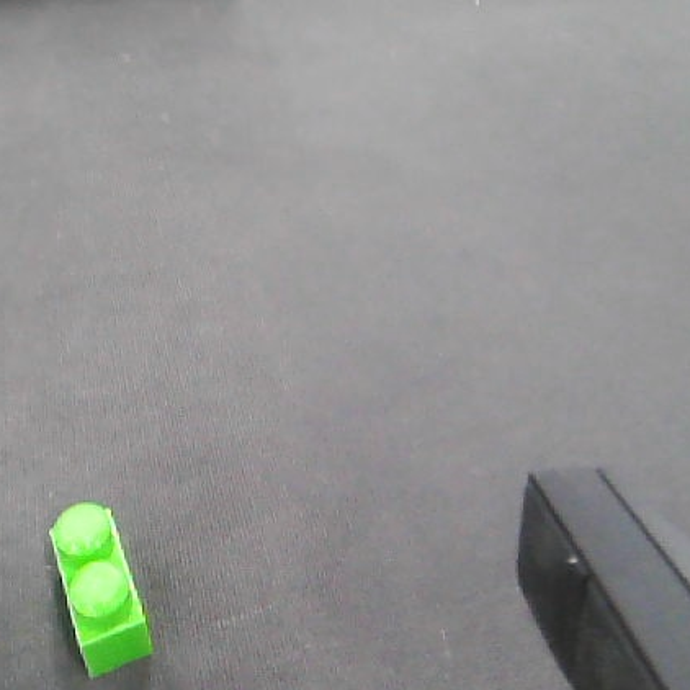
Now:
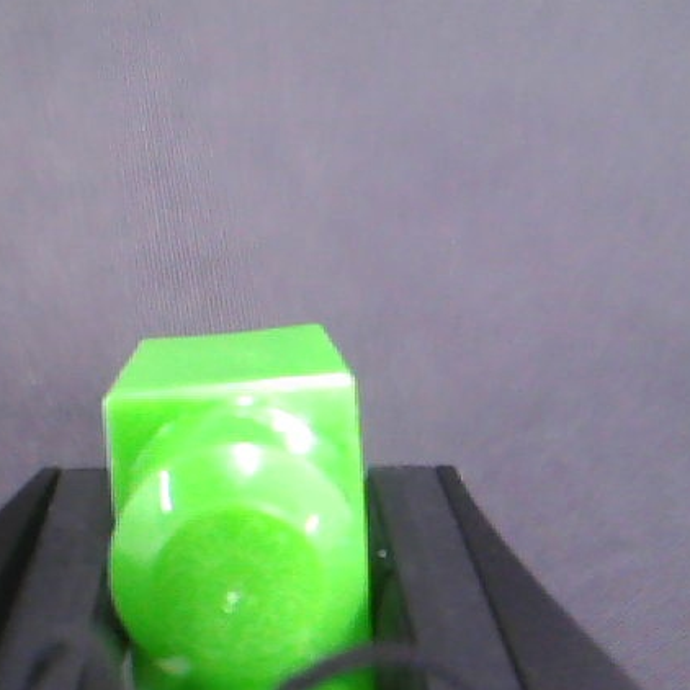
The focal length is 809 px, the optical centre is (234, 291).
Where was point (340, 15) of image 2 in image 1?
[297, 258]
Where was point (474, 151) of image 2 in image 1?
[419, 357]
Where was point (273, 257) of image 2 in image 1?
[255, 453]
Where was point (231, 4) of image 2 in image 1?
[207, 254]
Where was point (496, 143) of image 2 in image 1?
[436, 350]
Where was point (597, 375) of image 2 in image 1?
hidden
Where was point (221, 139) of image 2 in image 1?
[204, 359]
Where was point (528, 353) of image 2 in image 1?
[486, 524]
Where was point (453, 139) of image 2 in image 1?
[400, 349]
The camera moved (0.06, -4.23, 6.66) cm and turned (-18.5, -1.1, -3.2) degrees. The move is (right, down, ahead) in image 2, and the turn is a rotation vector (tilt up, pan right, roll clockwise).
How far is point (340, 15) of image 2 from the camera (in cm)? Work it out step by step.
Same point in image 1: (297, 258)
Lens distortion: small
With the camera's turn undone = (297, 258) rotated by (18.5, 1.1, 3.2) degrees = (327, -13)
Parallax in y = -13 - 15 = -28 px
Pixels from centre = -13 - 291 = -304 px
Depth = (focal length · move down - pixels from centre · move ahead) / parallax = (809 · (-4.23) - (-304) · 6.66) / (-28) = (-3422.07 - (-2024.64)) / (-28) = -1397.43 / (-28) = 49.9 cm
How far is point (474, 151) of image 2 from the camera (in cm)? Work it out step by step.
Same point in image 1: (419, 357)
Lens distortion: small
With the camera's turn undone = (419, 357) rotated by (18.5, 1.1, 3.2) degrees = (444, 103)
Parallax in y = 103 - 151 = -48 px
Pixels from centre = 103 - 291 = -188 px
Depth = (focal length · move down - pixels from centre · move ahead) / parallax = (809 · (-4.23) - (-188) · 6.66) / (-48) = (-3422.07 - (-1252.08)) / (-48) = -2169.99 / (-48) = 45.2 cm
